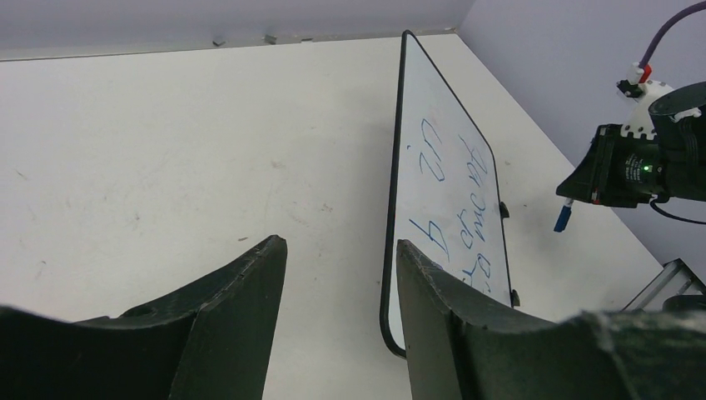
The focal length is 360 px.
(1) Determine the left-right offset of the whiteboard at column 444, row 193 from the fingertips.
Solution: My estimate is 0.112 m right.
(2) would 0.09 m of forward travel leave the gripper short of the whiteboard
Solution: yes
